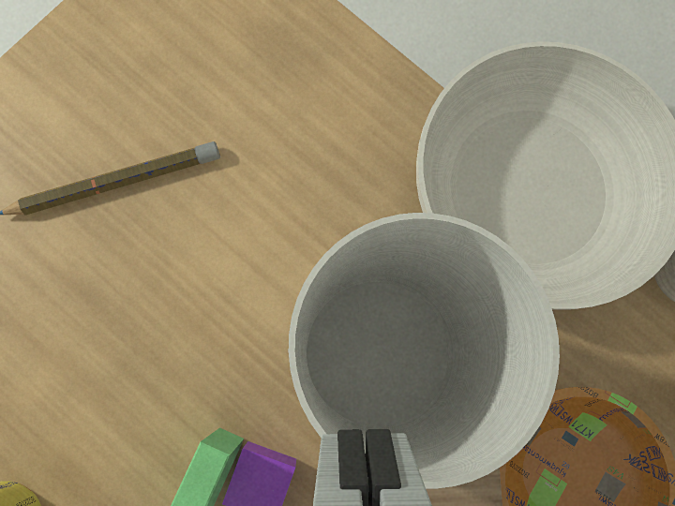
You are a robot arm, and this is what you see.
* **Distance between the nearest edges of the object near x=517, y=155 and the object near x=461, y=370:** 0.017 m
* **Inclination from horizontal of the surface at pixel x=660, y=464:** 81 deg
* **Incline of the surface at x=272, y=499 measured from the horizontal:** 0 deg
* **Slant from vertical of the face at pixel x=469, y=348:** 2 deg
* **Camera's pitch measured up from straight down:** 11 deg
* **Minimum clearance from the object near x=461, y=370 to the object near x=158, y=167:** 0.105 m
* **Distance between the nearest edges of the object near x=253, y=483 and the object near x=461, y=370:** 0.031 m
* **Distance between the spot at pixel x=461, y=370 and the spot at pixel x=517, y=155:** 0.141 m
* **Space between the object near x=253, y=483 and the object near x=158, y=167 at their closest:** 0.161 m
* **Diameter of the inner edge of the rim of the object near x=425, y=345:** 0.087 m
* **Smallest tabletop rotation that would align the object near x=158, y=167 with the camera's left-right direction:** 18 deg
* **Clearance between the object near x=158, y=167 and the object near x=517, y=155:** 0.116 m
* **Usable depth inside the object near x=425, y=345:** 0.141 m
